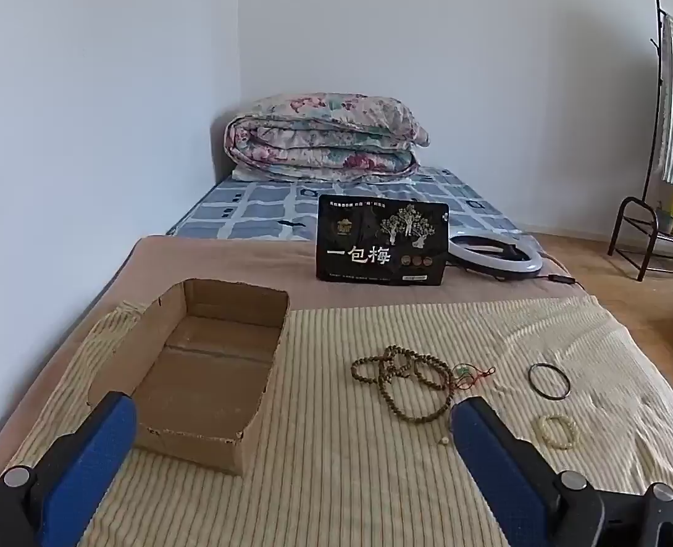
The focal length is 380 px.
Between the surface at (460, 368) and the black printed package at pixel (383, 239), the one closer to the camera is the surface at (460, 368).
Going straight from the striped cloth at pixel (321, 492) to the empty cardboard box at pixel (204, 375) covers 8.1 inches.
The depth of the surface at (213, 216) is 40.3 inches.
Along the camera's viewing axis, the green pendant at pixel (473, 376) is 18.3 inches out.
